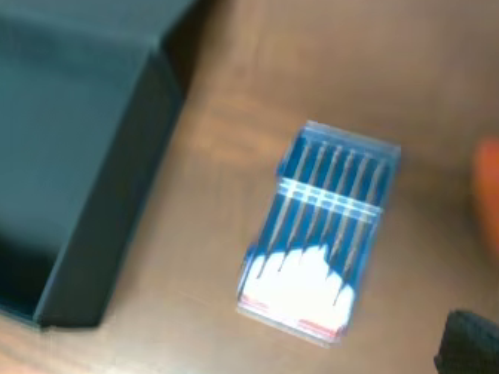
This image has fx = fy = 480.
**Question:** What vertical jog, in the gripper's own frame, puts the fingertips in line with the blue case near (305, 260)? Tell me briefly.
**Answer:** It's 11.5 centimetres down in the gripper's frame.

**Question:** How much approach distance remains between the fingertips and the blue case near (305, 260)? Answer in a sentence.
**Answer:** Moving straight along its axis, the tool tip reaches the level of the blue case near (305, 260) after 19.8 centimetres.

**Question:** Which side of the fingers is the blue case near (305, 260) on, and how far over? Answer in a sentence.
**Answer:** The horizontal offset in the image from the tool tip to the blue case near (305, 260) is 6.5 centimetres right.

